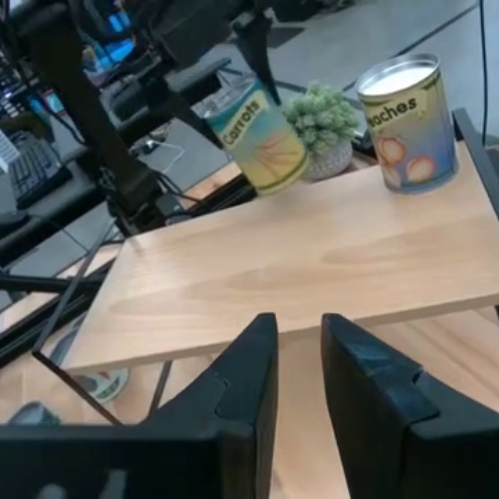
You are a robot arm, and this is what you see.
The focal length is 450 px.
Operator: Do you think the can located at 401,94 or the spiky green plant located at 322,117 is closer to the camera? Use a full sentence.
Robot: Comparing how far the can located at 401,94 and the spiky green plant located at 322,117 are from the camera, the nearer is the can.
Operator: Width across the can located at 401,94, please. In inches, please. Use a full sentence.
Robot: Edge to edge, the can located at 401,94 spans 2.5 inches.
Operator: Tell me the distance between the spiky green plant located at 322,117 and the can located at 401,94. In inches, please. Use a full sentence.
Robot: Taking depth into account, the spiky green plant located at 322,117 and the can located at 401,94 are 13.5 inches apart.
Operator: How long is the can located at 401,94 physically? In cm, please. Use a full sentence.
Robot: Lengthwise, the can located at 401,94 comes in at around 11.2 centimeters.
